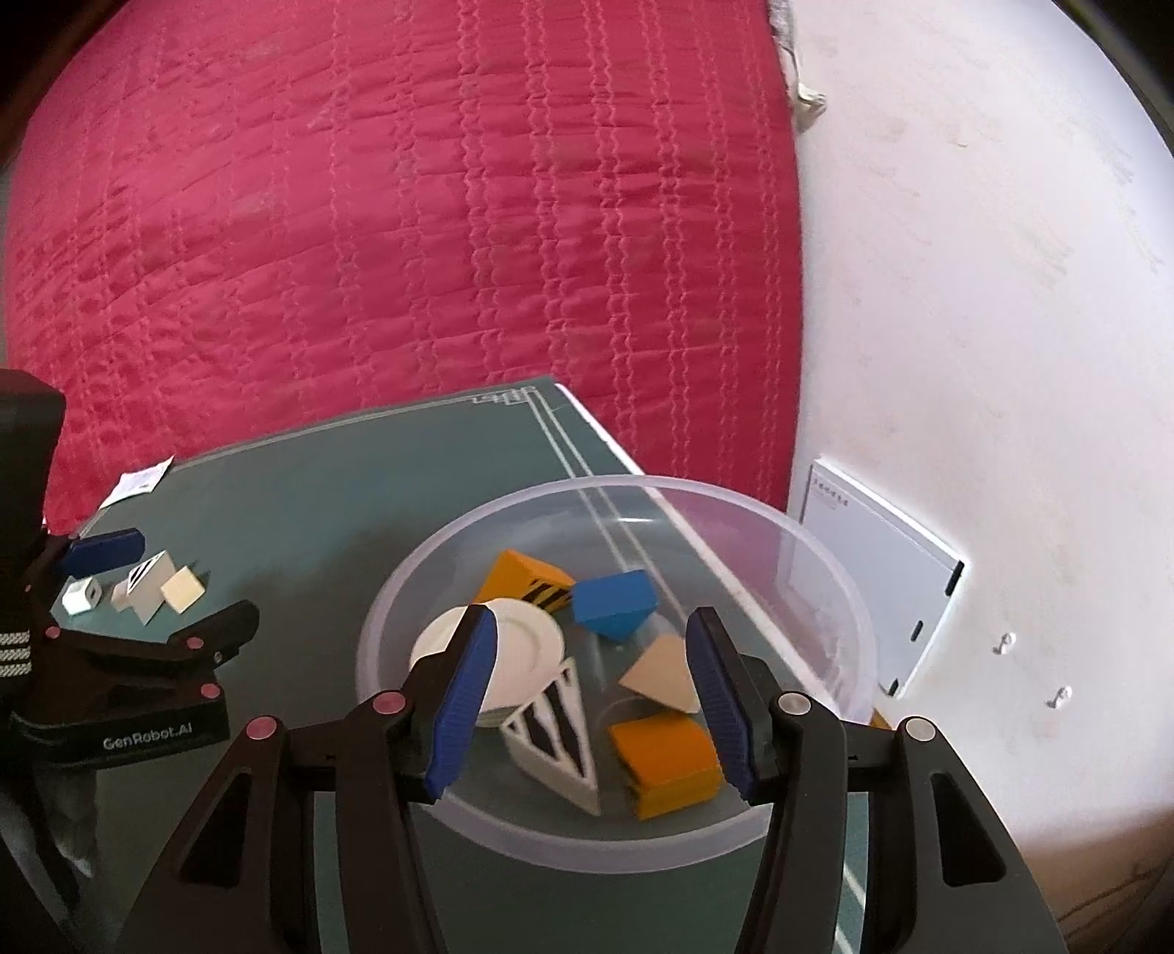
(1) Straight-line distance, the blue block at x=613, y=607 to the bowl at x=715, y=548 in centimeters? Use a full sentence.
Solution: The vector from the blue block at x=613, y=607 to the bowl at x=715, y=548 has a length of 9.4 cm.
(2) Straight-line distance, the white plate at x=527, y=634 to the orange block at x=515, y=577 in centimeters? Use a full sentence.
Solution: The vector from the white plate at x=527, y=634 to the orange block at x=515, y=577 has a length of 3.6 cm.
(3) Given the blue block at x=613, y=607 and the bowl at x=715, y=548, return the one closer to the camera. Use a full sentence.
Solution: In the depth comparison of the blue block at x=613, y=607 and the bowl at x=715, y=548, the closer one is the blue block.
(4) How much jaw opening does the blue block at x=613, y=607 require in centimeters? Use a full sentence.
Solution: The breadth of the blue block at x=613, y=607 is about 3.9 cm.
